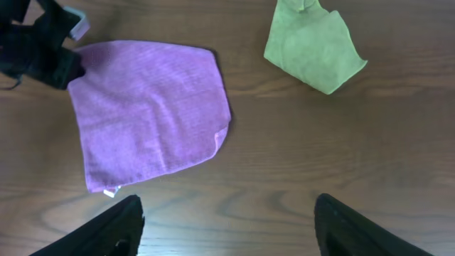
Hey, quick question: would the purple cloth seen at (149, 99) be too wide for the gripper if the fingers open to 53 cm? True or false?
False
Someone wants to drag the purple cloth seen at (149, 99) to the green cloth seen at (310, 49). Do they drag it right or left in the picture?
right
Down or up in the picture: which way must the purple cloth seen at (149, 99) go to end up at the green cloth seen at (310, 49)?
up
